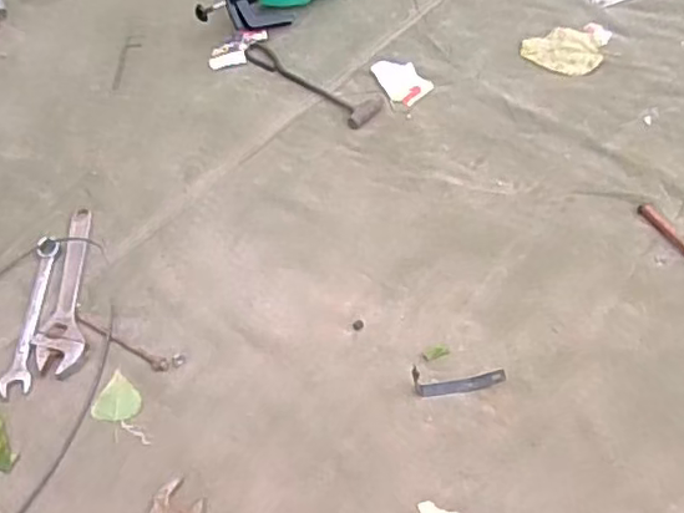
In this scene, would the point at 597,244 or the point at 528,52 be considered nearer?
the point at 597,244

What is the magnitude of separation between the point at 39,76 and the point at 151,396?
2.165 ft

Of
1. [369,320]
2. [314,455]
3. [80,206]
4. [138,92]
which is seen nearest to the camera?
[314,455]

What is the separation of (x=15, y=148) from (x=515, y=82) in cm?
81.2

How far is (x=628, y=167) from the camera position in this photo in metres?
1.073

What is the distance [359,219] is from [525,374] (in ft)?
1.037

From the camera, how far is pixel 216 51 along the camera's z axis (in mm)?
1247

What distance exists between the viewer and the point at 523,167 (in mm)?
1075

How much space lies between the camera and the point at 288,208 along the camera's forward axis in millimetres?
1048

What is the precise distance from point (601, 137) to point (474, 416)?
0.520 metres

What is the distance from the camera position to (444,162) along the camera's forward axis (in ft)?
3.587

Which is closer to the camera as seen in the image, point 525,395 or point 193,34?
point 525,395

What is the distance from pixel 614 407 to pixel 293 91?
2.307ft

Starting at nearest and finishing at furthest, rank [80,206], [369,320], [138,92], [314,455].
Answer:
[314,455]
[369,320]
[80,206]
[138,92]

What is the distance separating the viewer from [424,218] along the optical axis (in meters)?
1.017

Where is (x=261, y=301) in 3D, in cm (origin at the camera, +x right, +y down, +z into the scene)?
(-10.8, 6.1, 95.8)

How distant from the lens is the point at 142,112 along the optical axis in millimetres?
1171

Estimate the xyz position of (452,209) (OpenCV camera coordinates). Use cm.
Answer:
(15.8, -6.7, 102.5)

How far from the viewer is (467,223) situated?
1011 mm

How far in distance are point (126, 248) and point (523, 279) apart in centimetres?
55.0

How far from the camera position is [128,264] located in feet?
3.244

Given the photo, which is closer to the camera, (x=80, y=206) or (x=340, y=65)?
(x=80, y=206)

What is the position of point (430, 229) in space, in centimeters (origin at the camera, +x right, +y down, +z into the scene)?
(12.4, -3.8, 100.6)
